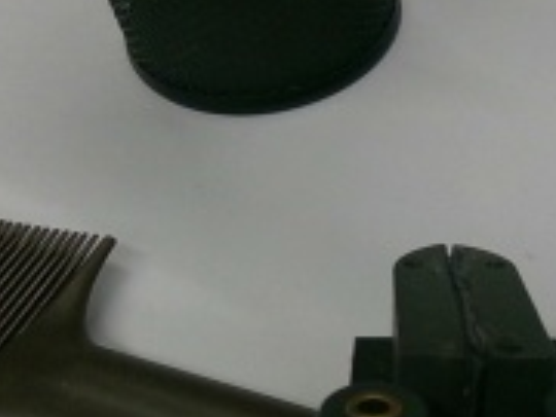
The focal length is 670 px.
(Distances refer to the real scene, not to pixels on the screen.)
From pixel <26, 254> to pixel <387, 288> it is eight centimetres.
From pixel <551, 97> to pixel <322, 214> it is seven centimetres.
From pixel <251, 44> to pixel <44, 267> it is seven centimetres.
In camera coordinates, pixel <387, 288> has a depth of fifteen centimetres.
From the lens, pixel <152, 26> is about eighteen centimetres away.
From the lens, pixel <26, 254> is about seventeen centimetres away.
